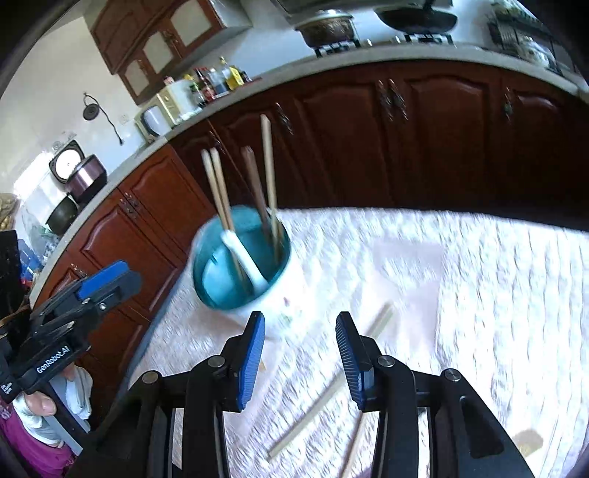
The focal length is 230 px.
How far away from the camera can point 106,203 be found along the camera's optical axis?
82.4 cm

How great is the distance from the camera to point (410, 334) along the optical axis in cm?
24.2

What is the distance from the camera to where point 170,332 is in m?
0.369

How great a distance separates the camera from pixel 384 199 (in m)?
0.964

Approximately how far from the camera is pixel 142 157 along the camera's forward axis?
95.5 cm

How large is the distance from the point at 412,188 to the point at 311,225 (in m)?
0.732

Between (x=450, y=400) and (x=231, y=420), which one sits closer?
(x=450, y=400)

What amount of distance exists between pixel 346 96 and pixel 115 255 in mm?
1282

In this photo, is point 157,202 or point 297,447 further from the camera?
point 157,202

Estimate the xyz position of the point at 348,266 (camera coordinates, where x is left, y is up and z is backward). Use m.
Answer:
(-0.074, -0.008, -0.319)

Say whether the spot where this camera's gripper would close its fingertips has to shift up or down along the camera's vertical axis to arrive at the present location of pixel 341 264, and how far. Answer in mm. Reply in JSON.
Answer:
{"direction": "up", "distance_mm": 31}

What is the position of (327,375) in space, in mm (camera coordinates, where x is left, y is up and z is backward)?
(-37, -138, -249)

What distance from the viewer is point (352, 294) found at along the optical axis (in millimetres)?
303

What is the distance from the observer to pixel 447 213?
10.11 inches

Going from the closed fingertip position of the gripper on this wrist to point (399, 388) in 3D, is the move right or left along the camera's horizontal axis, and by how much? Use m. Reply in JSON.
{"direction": "right", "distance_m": 0.033}

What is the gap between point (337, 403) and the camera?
0.724 ft

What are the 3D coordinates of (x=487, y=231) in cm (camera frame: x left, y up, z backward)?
(-25.5, 4.0, -22.3)

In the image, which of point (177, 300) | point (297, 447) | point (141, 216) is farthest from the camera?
point (141, 216)

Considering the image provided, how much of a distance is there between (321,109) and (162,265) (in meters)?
1.177

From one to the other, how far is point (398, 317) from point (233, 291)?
202mm

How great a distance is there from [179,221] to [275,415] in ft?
4.345

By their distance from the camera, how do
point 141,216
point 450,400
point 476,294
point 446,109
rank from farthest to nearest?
point 141,216, point 446,109, point 476,294, point 450,400

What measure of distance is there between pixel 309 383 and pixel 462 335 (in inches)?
7.76

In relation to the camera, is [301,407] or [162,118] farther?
[162,118]

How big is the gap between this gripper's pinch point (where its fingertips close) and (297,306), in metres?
0.128

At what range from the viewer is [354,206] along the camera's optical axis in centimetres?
107.5

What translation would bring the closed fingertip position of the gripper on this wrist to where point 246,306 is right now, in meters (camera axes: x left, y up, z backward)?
(0.050, -0.008, -0.084)
